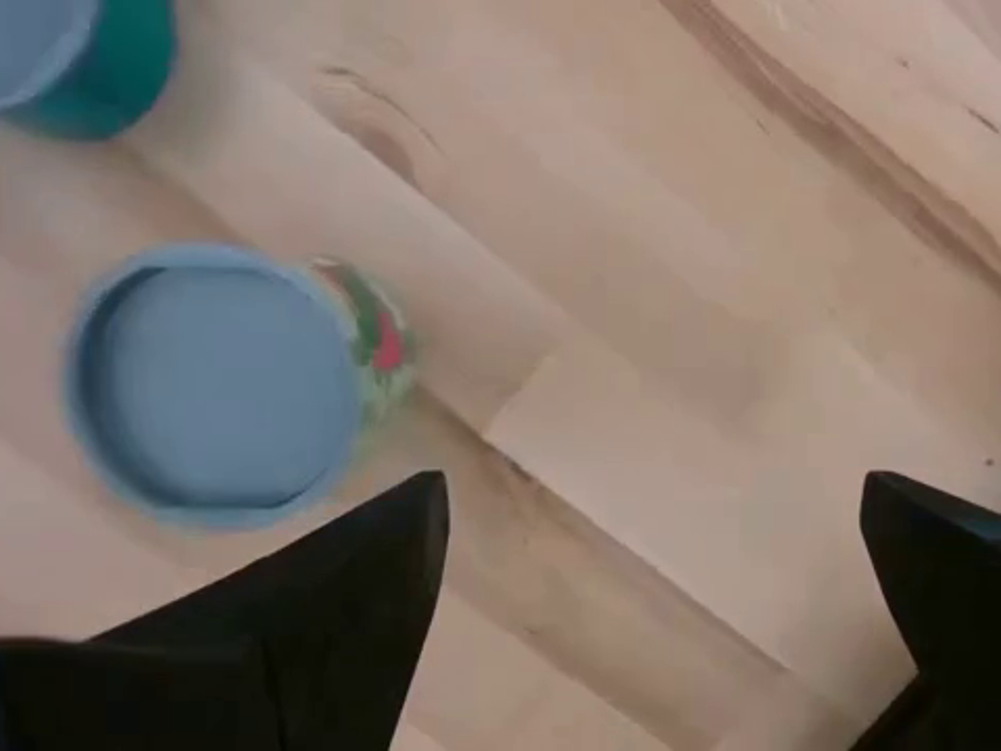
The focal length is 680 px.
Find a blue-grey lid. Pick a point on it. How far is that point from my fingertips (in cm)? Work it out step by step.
Where the fingertips would meet: at (668, 496), depth ~ 10.9 cm
Blue-grey lid: at (211, 376), depth ~ 15.3 cm
Ahead = object depth - fingertip depth = 15.3 - 10.9 = 4.4 cm
Right of the fingertips ~ -9.9 cm
Down from the fingertips ~ -2.0 cm
Straight-line distance = sqrt(ahead**2 + right**2 + down**2) = sqrt(4.4**2 + (-9.9)**2 + (-2.0)**2) = 11.0 cm
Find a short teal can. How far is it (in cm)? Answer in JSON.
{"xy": [53, 63], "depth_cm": 15.7}
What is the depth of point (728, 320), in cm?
20.6
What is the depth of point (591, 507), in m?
0.212
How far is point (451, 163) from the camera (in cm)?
19.7
